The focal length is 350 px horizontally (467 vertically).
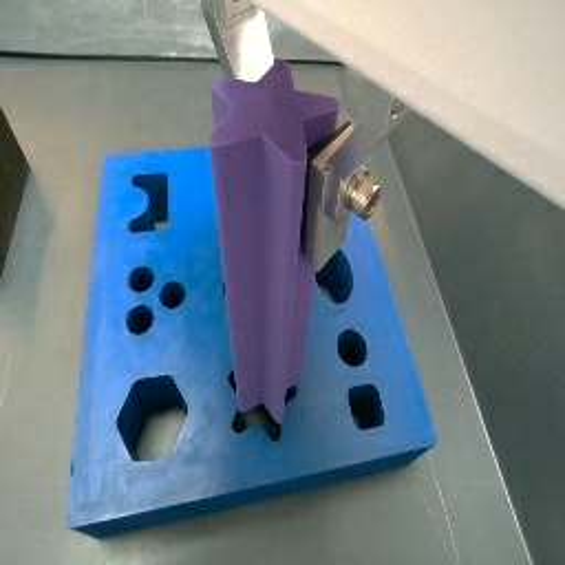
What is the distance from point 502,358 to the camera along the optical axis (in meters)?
0.28

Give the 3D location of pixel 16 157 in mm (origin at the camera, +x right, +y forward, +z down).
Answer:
(-257, 337, -93)

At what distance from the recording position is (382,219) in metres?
0.37

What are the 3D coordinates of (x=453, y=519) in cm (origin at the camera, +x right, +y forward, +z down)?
(13.2, 25.3, 13.2)

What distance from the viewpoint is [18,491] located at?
0.24 meters

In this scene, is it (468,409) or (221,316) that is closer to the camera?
(221,316)

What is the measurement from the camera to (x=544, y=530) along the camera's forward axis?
242 millimetres

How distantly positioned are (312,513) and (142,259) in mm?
190

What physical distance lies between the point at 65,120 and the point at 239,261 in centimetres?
37.3

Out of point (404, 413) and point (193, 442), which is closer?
point (193, 442)

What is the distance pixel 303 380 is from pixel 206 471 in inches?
2.99

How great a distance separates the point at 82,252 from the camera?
0.32m

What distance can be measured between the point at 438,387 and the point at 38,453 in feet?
1.04

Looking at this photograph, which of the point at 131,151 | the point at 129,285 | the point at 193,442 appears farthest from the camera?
the point at 131,151

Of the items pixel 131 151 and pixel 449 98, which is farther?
pixel 131 151

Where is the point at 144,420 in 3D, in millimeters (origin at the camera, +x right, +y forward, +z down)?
(-99, 257, 78)

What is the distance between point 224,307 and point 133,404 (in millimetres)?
79

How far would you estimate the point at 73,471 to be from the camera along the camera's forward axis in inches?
7.87

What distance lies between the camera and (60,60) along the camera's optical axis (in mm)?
442

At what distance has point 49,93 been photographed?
413 millimetres

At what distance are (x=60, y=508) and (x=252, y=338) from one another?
0.18 metres

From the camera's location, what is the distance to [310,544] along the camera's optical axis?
0.24m

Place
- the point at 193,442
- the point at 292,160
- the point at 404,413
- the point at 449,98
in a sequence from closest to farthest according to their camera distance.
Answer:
the point at 449,98
the point at 292,160
the point at 193,442
the point at 404,413
